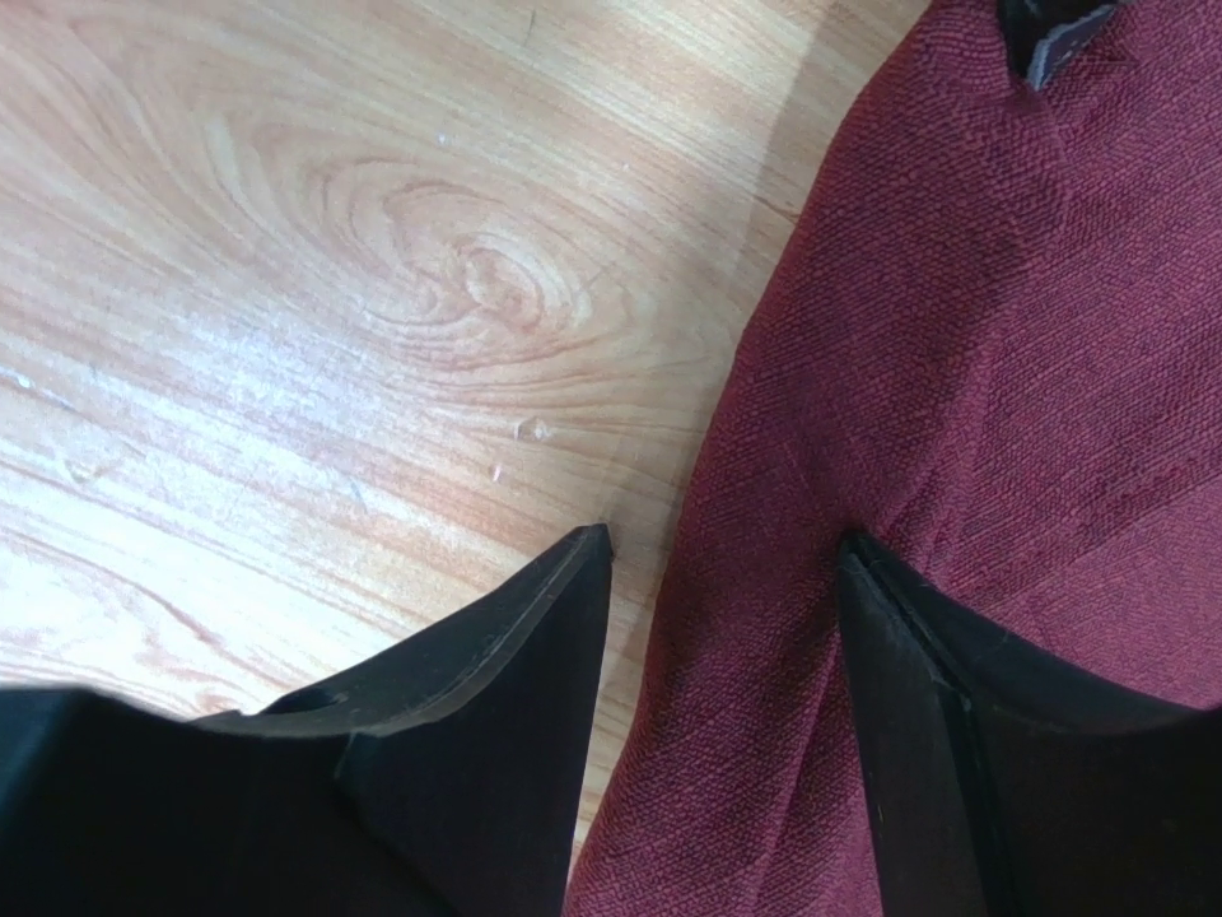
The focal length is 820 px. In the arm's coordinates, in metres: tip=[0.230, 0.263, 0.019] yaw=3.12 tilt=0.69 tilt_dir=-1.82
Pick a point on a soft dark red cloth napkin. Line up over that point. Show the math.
Soft dark red cloth napkin: pixel (1147, 354)
Spot straight below the gripper: (723, 549)
Error right in the image ≈ 0.081 m
Error up in the image ≈ 0.034 m
Image right, in the arm's axes = (cos(yaw), sin(yaw)) = (cos(3.12), sin(3.12)) = (-1.000, 0.022)
Image up, in the arm's axes = (-sin(yaw), cos(yaw)) = (-0.022, -1.000)
Move = error right * image right + error up * image up = 0.081 * (-1.000, 0.022) + 0.034 * (-0.022, -1.000) = (-0.082, -0.032) m
Goal = tip + move = (0.230, 0.263) + (-0.082, -0.032) = (0.148, 0.231) m
Length of the move = sqrt((-0.082)^2 + (-0.032)^2) = 0.088 m
Lined up to begin with (within 0.02 m)? 0.088 >= 0.02, so no
